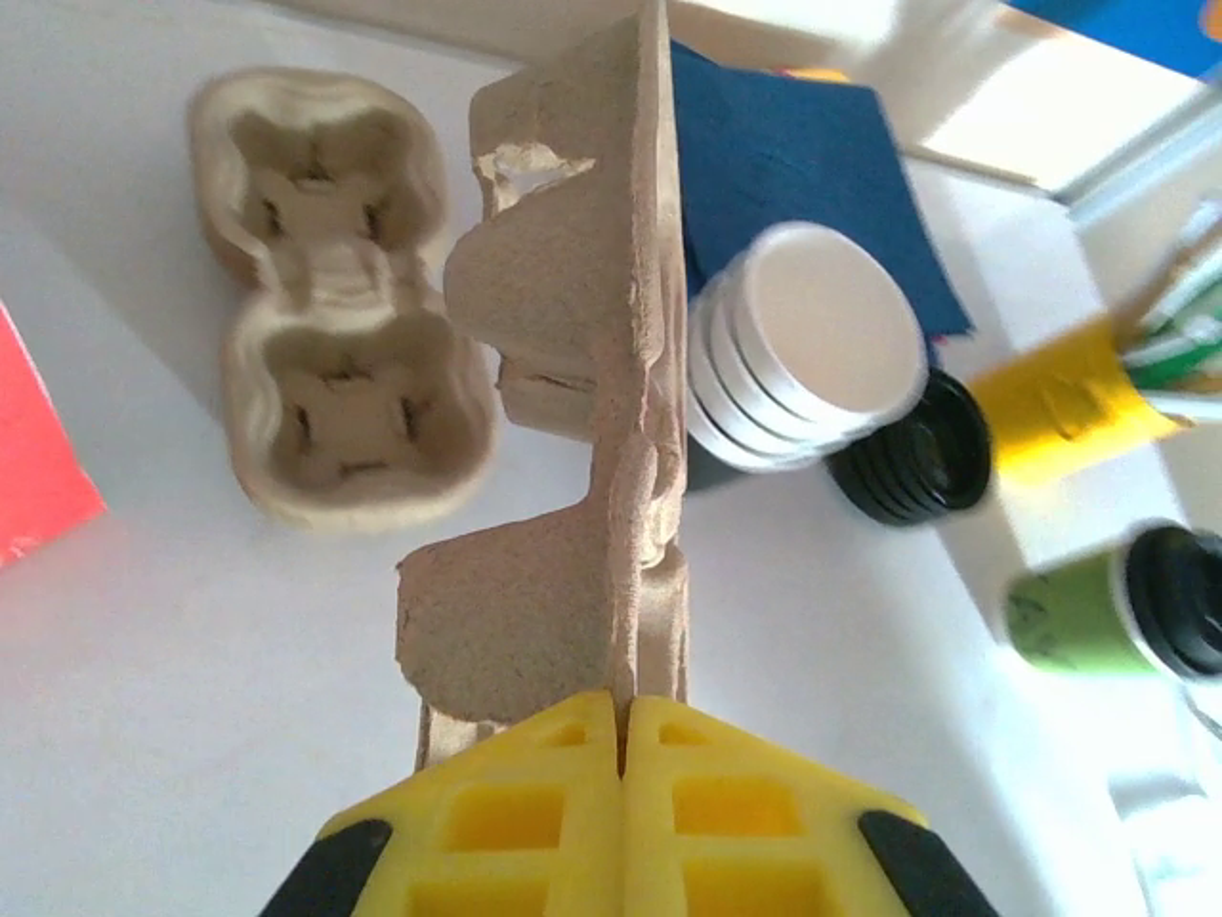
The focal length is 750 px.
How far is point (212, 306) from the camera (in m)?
0.358
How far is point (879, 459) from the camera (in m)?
0.445
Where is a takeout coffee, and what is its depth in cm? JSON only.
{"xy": [1098, 618], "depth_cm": 42.4}
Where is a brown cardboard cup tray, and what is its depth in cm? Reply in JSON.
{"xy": [625, 459], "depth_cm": 11.4}
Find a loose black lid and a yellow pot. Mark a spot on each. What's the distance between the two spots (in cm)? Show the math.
Loose black lid: pixel (913, 449), depth ≈ 43.8 cm
Yellow pot: pixel (1070, 384), depth ≈ 48.4 cm
Gap across the image ≈ 12.8 cm
Depth gap = 48.4 - 43.8 = 4.6 cm
Straight-line distance = √(gap across the image² + depth gap²) = √(12.8² + 4.6²) = 13.6 cm
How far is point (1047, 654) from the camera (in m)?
0.463
